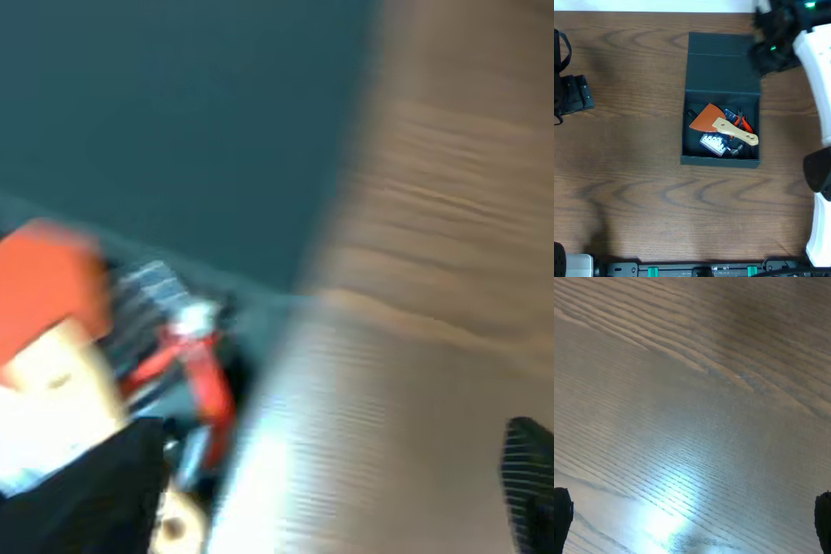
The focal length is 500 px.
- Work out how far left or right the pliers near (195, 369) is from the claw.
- Left: 7.3cm.
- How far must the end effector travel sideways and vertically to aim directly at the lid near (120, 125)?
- Left: 8.9cm and up: 4.2cm.
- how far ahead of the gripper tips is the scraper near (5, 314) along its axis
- Approximately 14.1cm.
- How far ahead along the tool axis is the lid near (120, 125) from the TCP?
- Approximately 14.3cm.
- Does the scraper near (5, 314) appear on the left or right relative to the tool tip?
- Left.
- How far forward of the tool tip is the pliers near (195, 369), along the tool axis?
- Approximately 14.9cm.
